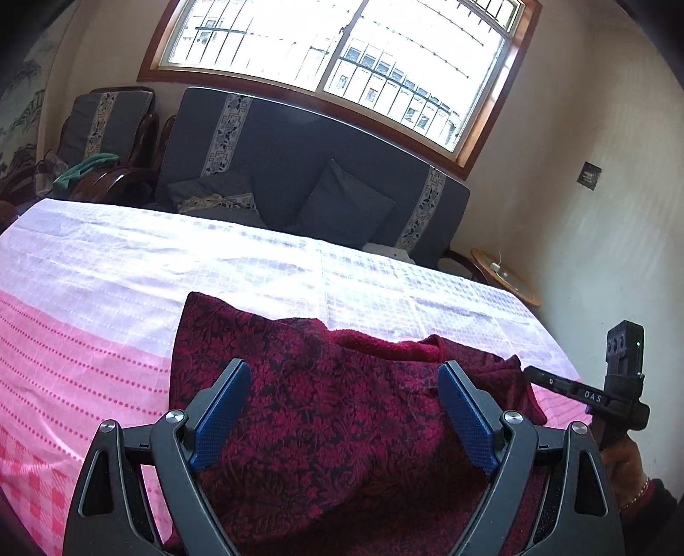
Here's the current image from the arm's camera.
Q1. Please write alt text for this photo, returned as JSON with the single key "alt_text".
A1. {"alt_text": "Dark red patterned garment on a pink and white cloth, with gripper jaws in the foreground and a dark sofa beneath a window"}

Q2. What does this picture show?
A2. A dark red floral-patterned garment lies on a pink and white cloth in front of two gripper jaws, with dark sofa seating and a barred window behind.

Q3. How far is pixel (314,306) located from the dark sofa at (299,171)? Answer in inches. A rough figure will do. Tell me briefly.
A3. Estimated: 37 inches.

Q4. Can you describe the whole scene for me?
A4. A dark red garment with a floral pattern is spread on a surface covered by a pink and white cloth, with two black and blue gripper jaws in front of it. At the right edge, a hand is near a black device marked "DAS". Behind are a dark sofa with cushions, a matching armchair, a small round side table and a bright window with bars.

